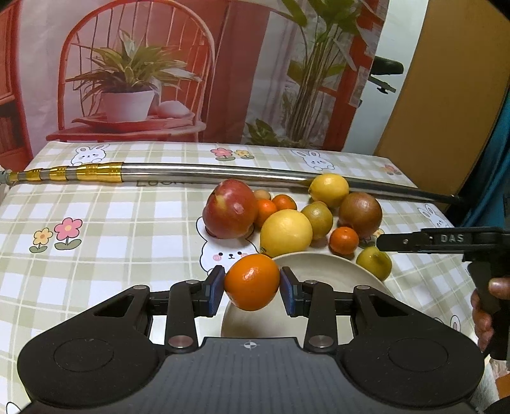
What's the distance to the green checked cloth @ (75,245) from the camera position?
22.0 cm.
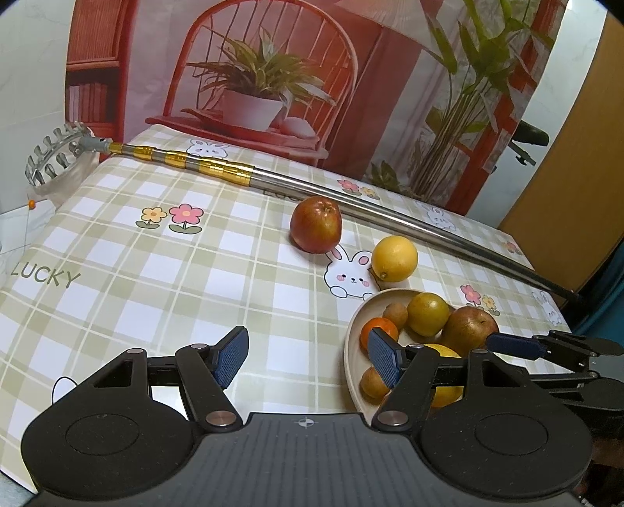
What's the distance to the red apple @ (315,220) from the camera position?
31.2 cm.
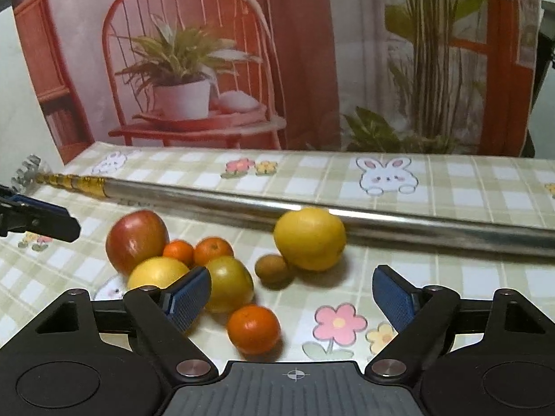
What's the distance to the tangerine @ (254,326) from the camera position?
21.7 cm.
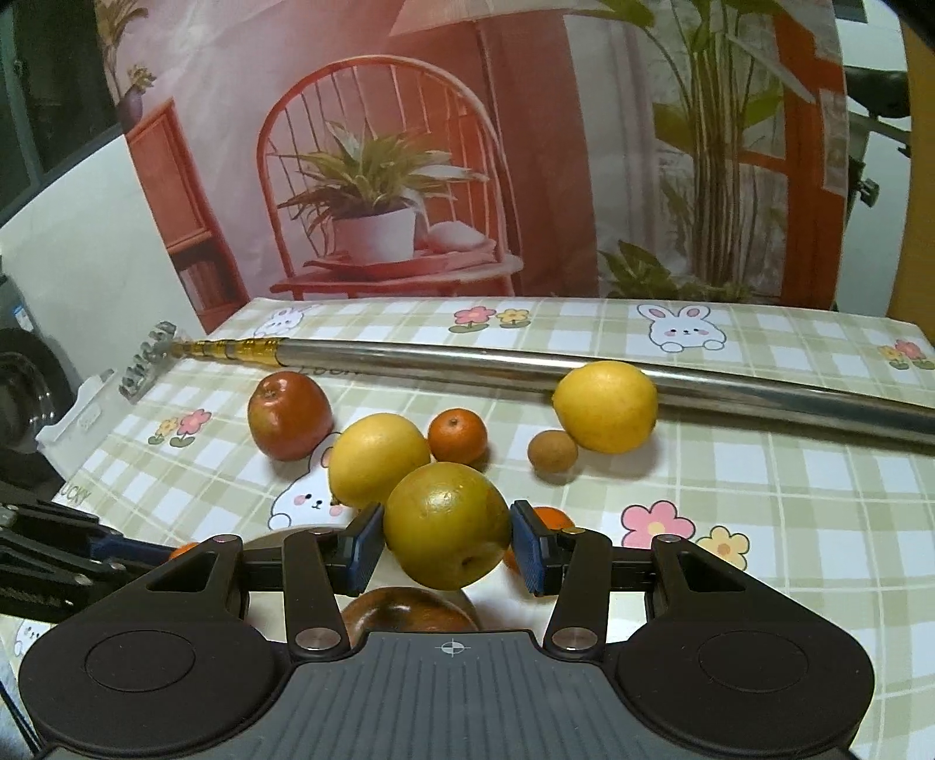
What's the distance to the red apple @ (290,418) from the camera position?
28.5 cm.
